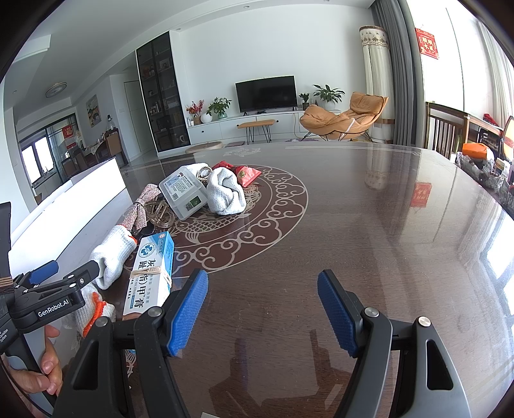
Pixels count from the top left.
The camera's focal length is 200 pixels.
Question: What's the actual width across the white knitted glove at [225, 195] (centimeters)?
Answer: Just about 4.9 cm.

